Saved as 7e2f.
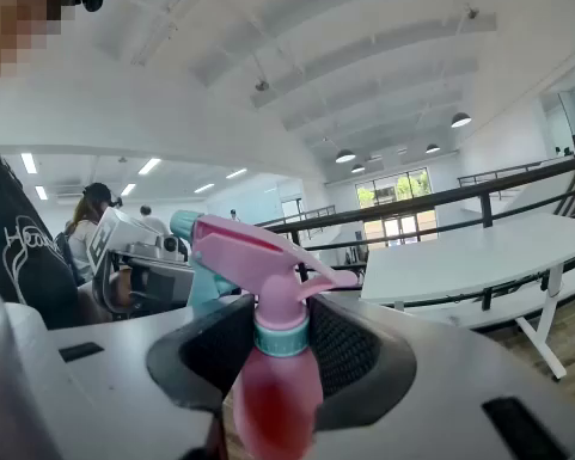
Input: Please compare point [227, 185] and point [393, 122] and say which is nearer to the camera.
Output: Point [393, 122] is closer.
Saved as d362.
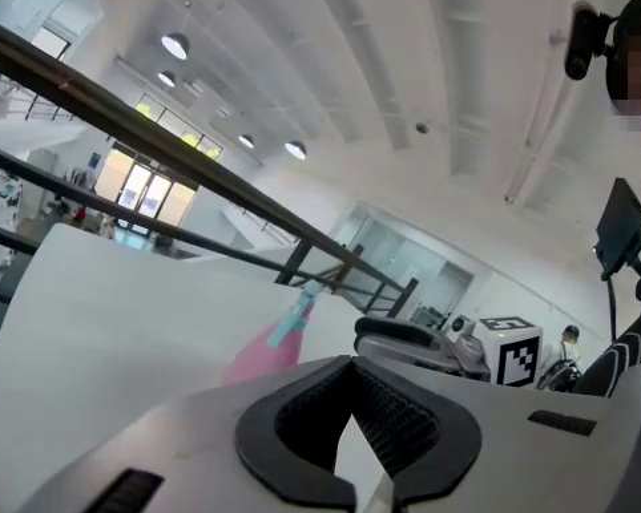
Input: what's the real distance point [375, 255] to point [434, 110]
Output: The distance is about 4.17 m.
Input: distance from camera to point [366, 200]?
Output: Roughly 4.36 m from the viewpoint.
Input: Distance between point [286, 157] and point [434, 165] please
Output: About 4.45 m, straight-line.
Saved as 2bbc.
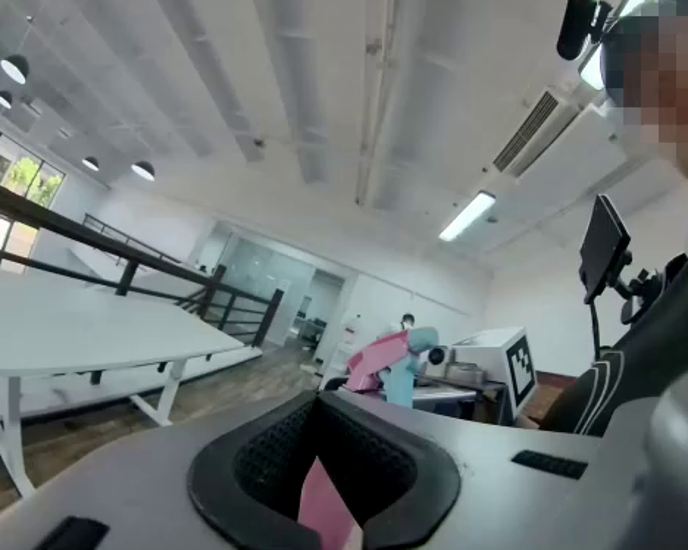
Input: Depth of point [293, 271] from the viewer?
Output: 6.14 m.
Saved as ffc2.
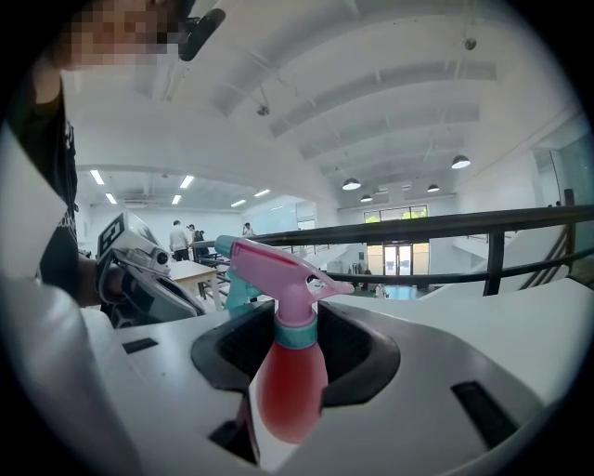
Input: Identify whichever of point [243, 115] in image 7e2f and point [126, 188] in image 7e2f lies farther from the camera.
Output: I think point [126, 188] in image 7e2f.
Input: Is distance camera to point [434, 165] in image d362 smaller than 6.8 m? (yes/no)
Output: Yes.
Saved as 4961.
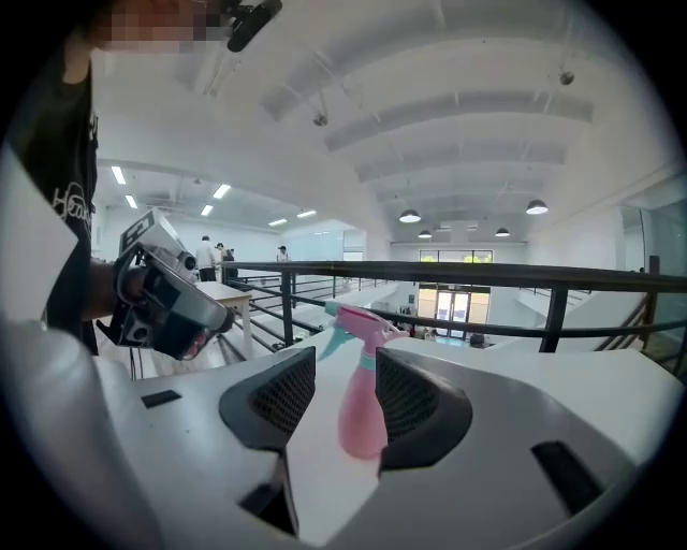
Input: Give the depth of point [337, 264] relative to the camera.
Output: Maybe 0.83 m.
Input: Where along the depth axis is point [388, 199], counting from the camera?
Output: That's 5.34 m.
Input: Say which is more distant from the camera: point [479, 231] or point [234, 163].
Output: Point [479, 231] is farther.
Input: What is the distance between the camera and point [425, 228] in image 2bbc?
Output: It's 4.46 m away.
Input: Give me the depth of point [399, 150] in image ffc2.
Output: Estimated at 3.66 m.
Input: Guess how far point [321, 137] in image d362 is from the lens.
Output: Depth: 5.53 m.
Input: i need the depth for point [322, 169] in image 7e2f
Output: Roughly 7.11 m.
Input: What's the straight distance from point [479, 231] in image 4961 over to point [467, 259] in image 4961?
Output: roughly 1.28 m
